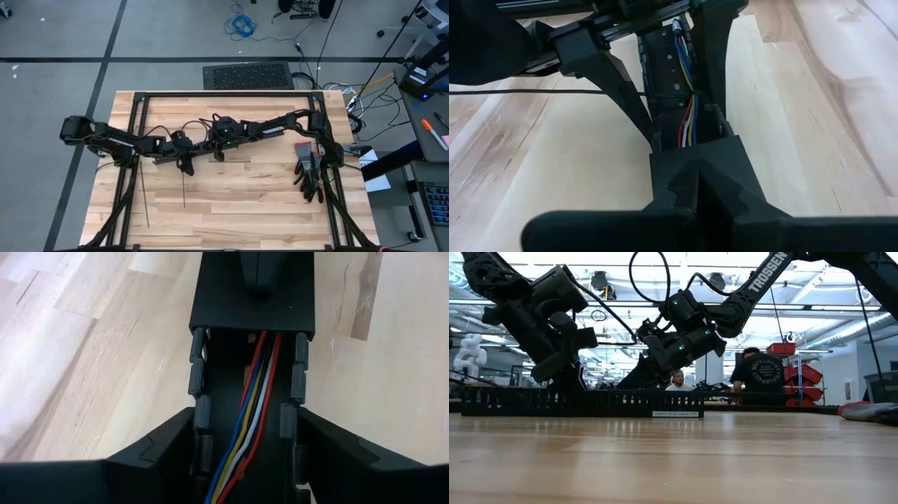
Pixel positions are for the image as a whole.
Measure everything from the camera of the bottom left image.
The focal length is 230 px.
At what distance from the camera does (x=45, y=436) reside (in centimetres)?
13.4

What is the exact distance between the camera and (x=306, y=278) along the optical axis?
10.0cm

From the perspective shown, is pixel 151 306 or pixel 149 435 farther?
pixel 151 306

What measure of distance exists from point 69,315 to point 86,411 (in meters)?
0.076

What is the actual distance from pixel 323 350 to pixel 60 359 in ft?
0.553

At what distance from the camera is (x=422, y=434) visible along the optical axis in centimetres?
11.1

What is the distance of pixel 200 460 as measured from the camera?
0.092 meters

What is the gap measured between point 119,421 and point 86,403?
0.086 ft

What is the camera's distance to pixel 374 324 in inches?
5.22

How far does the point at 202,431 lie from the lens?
3.70 inches

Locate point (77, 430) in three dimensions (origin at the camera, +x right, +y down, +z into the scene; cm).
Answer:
(-8.8, 2.9, 13.3)

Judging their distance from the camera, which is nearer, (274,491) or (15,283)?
(274,491)

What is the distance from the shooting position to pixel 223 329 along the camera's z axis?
0.096 m

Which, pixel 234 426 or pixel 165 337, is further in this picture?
pixel 165 337

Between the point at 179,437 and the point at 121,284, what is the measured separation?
141 mm

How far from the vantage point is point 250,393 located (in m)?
0.103

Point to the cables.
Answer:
(249, 427)

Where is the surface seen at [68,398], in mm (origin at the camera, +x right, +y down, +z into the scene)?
(-99, 11, 140)

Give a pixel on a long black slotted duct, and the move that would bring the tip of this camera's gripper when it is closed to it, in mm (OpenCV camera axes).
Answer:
(210, 336), offset (-17, -40, -4)
